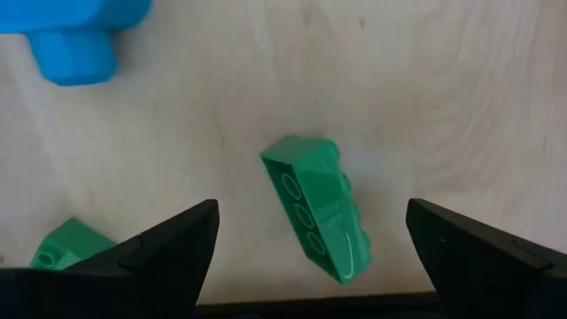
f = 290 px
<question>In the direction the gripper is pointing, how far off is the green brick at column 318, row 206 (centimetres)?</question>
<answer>0.8</answer>
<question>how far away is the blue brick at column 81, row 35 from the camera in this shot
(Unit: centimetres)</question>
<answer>10.3</answer>
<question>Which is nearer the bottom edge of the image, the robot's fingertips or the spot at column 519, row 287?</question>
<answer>The spot at column 519, row 287.</answer>
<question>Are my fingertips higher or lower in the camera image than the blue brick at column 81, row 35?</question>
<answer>Lower.</answer>
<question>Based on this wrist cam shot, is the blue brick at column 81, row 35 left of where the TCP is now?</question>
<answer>Yes.</answer>
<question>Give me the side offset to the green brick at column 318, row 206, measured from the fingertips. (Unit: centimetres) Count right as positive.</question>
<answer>+0.3</answer>
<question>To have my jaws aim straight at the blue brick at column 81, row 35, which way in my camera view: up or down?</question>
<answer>up</answer>
